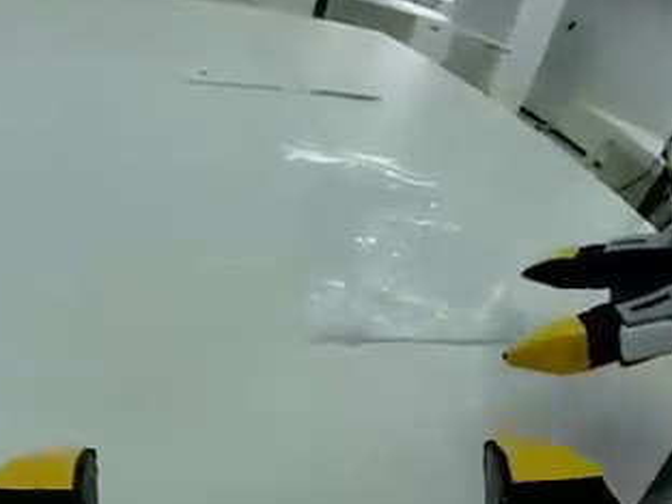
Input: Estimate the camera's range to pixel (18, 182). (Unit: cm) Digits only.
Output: 26.3
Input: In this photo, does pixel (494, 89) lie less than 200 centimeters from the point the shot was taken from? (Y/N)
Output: N
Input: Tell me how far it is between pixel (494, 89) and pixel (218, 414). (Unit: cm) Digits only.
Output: 440.4
